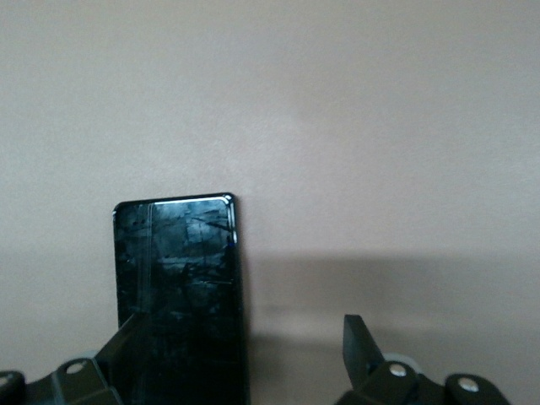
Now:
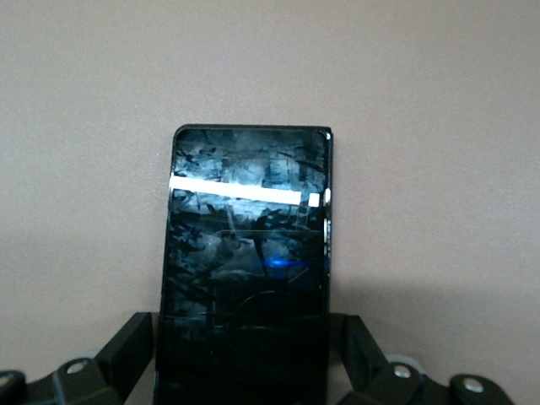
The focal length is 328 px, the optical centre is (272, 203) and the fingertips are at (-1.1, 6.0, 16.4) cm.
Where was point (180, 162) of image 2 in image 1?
[119, 233]
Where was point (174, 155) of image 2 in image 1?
[115, 228]
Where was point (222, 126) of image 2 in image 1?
[147, 202]
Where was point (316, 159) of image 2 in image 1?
[221, 220]
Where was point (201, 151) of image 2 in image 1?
[134, 223]
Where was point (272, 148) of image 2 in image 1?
[187, 215]
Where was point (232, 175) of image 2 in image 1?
[159, 240]
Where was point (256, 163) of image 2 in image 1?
[176, 228]
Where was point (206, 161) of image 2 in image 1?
[139, 230]
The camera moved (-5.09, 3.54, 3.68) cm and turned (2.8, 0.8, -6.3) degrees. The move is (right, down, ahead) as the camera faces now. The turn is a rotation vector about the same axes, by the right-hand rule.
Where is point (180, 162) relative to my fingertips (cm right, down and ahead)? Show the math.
In image 1: (119, 233)
Lens distortion: small
Corrected for the turn = (119, 233) rotated by (-2.8, -0.8, 6.3) degrees = (109, 232)
Shift in x = 109 − 180 = -71 px
Pixels from centre = 109 − 272 = -163 px
Depth = (focal length × move right − pixels from centre × move ahead) ÷ shift = (328 × (-5.09) − (-163) × 3.68) ÷ (-71) = (-1669.52 − (-599.84)) ÷ (-71) = -1069.68 ÷ (-71) = 15.1 cm
Right of the camera = (x − centre x) × depth ÷ focal length = (180 − 272) × 15.1 ÷ 328 = -4.2 cm
Down from the camera = (y − centre y) × depth ÷ focal length = (162 − 203) × 15.1 ÷ 328 = -1.9 cm
Offset = (right, down, depth) − fingertips = (-4.2, -1.9, 15.1) − (-1.1, 6.0, 16.4) = (-3.1, -7.9, -1.3) cm
Would closing now pinch that exact spot? no
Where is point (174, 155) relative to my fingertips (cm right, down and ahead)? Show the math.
In image 1: (115, 228)
Lens distortion: small
Corrected for the turn = (115, 228) rotated by (-2.8, -0.8, 6.3) degrees = (106, 227)
Shift in y = 227 − 155 = 72 px
Pixels from centre = 227 − 203 = 24 px
Depth = (focal length × move down − pixels from centre × move ahead) ÷ shift = (328 × 3.54 − 24 × 3.68) ÷ 72 = (1161.12 − 88.32) ÷ 72 = 1072.8 ÷ 72 = 14.9 cm
Right of the camera = (x − centre x) × depth ÷ focal length = (174 − 272) × 14.9 ÷ 328 = -4.5 cm
Down from the camera = (y − centre y) × depth ÷ focal length = (155 − 203) × 14.9 ÷ 328 = -2.2 cm
Offset = (right, down, depth) − fingertips = (-4.5, -2.2, 14.9) − (-1.1, 6.0, 16.4) = (-3.4, -8.2, -1.5) cm
Would closing now pinch that exact spot? no
